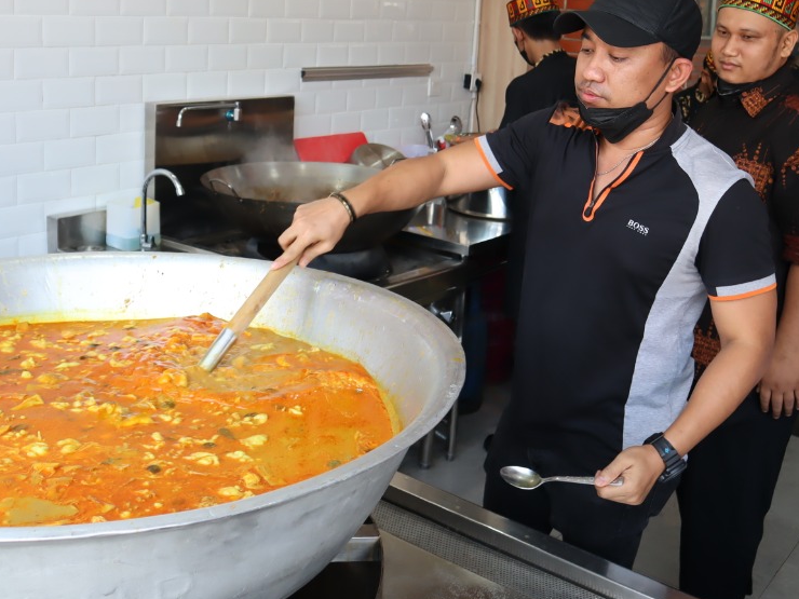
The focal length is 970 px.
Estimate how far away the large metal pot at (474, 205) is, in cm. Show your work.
Edges: (447, 203), (509, 203)
Physical size ≈ 28.1 cm
Size in the image = 509 - 447 = 62 px
Distance = focal length × physical size / size in the image = 970 × 28.1 / 62 = 439.6 cm
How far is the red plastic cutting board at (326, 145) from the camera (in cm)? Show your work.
Edges: (294, 148), (367, 140)
Physical size ≈ 35.0 cm
Size in the image = √((367 - 294)² + (148 - 140)²) = 73 px
Distance = focal length × physical size / size in the image = 970 × 35.0 / 73 = 465.1 cm
